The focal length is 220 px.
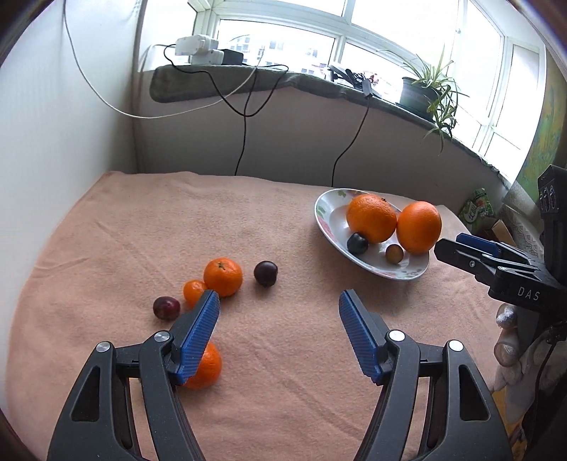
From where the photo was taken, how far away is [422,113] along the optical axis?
18.55 inches

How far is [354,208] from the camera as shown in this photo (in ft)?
0.896

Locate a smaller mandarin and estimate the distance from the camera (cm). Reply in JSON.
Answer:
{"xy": [193, 291], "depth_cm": 17.7}

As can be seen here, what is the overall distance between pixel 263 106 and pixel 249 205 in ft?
0.761

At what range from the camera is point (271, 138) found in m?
0.452

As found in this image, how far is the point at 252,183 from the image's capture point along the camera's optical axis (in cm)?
35.4

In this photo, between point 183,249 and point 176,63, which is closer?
point 183,249

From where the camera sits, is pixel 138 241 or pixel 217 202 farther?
pixel 217 202

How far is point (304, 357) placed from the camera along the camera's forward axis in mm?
164

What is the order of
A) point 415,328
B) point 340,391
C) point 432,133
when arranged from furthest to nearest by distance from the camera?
point 432,133
point 415,328
point 340,391

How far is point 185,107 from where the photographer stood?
0.380 meters

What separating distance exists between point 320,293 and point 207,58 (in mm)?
504

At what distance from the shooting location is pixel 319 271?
9.58 inches

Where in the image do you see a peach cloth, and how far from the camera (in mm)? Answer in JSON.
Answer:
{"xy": [284, 390], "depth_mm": 140}

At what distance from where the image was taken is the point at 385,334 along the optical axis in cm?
7.4

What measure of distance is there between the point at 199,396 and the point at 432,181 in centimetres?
80.4

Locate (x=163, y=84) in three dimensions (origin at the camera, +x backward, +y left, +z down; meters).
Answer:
(-0.330, 0.245, -0.320)

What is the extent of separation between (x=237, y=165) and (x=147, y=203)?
10.03 inches

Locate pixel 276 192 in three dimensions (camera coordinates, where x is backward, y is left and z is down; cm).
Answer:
(-34.8, 0.5, -7.1)
